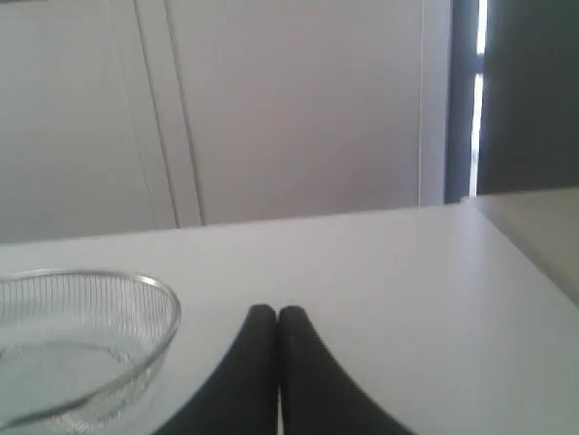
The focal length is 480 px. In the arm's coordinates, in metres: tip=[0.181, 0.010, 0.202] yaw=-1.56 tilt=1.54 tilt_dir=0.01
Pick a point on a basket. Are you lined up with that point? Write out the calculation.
Basket: pixel (147, 334)
Spot straight below the gripper: below the image
Offset right in the image ≈ -0.135 m
Offset up in the image ≈ 0.281 m
Image right, in the arm's axes = (cos(yaw), sin(yaw)) = (cos(-1.56), sin(-1.56)) = (0.011, -1.000)
Image up, in the arm's axes = (-sin(yaw), cos(yaw)) = (1.000, 0.011)
Move = offset right · image right + offset up · image up = -0.135 · (0.011, -1.000) + 0.281 · (1.000, 0.011) = (0.280, 0.138) m
Goal = tip + move = (0.181, 0.010) + (0.280, 0.138) = (0.461, 0.148) m
Length of the move = √(0.280² + 0.138²) = 0.312 m
Lined up (within 0.02 m)? 0.312 ≥ 0.02, so no
